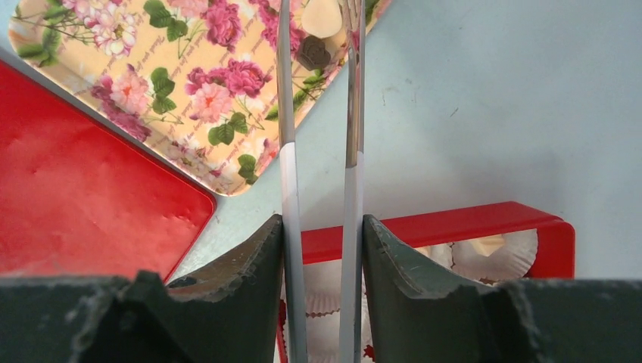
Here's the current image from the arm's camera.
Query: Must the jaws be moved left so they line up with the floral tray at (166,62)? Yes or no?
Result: yes
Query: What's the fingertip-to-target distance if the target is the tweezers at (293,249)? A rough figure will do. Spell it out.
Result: two centimetres
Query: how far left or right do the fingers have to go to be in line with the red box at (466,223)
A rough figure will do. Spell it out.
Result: twelve centimetres to the right
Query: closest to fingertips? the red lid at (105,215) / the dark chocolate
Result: the dark chocolate
